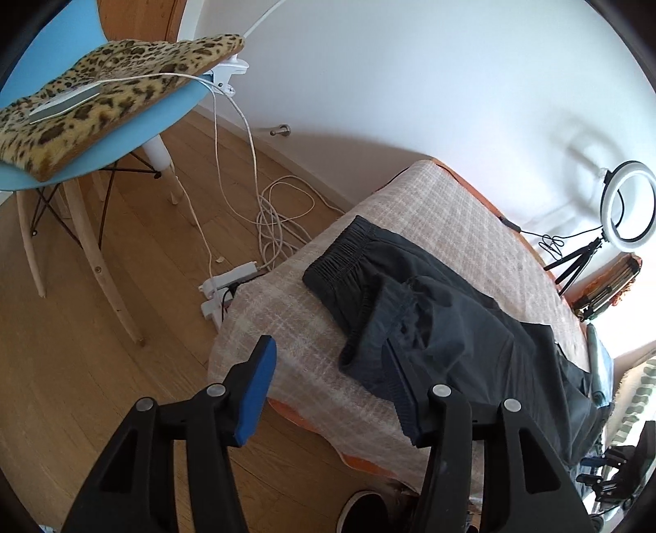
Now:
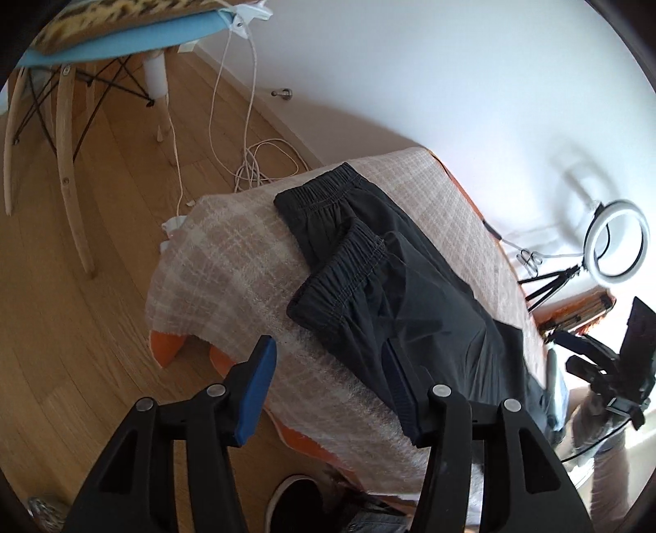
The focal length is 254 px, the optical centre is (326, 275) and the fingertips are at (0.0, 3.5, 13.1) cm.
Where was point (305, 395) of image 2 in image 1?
[357, 431]
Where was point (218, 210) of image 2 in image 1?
[256, 298]
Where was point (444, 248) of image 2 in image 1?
[464, 268]
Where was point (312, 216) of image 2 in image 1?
[338, 286]
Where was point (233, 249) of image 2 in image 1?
[278, 332]
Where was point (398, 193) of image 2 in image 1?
[412, 226]
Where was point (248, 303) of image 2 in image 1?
[300, 373]
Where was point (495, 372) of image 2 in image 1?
[527, 372]
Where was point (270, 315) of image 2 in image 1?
[320, 380]
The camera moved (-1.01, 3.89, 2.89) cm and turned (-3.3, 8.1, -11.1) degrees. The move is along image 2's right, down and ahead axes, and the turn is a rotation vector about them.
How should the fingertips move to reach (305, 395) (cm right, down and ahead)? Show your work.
In image 1: (357, 431)
Lens distortion: too large to triangulate
Estimated depth ~ 16.5 cm
Right of the camera ~ -1.5 cm
Down from the camera ~ 8.4 cm
From the fingertips = (right, down, depth) - fingertips = (-1.5, 8.4, 16.5) - (0.0, 3.5, 13.1) = (-1.5, 4.9, 3.4) cm
Between the fingers? no
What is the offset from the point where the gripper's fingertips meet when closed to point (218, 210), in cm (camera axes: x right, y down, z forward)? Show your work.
In image 1: (256, 298)
Lens distortion: too large to triangulate
Estimated depth ~ 16.3 cm
Right of the camera ~ -7.6 cm
Down from the camera ~ -4.5 cm
From the fingertips = (right, down, depth) - fingertips = (-7.6, -4.5, 16.3) - (0.0, 3.5, 13.1) = (-7.6, -8.0, 3.2) cm
Between the fingers? no
